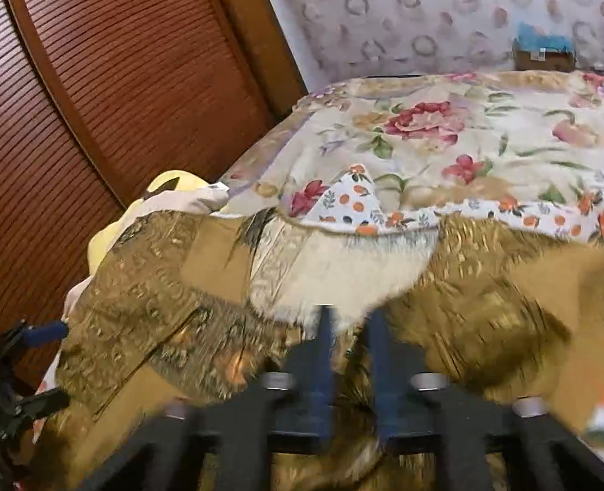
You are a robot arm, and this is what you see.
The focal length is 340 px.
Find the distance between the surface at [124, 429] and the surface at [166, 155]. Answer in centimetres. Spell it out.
ninety-three centimetres

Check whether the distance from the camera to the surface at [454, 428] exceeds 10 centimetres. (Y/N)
N

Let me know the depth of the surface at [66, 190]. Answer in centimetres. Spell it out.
seventy-five centimetres

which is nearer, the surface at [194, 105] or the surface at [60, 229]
the surface at [60, 229]

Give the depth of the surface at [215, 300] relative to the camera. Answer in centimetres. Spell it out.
thirty-three centimetres

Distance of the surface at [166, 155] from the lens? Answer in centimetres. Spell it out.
ninety-nine centimetres

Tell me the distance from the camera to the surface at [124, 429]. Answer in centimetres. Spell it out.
twenty-one centimetres

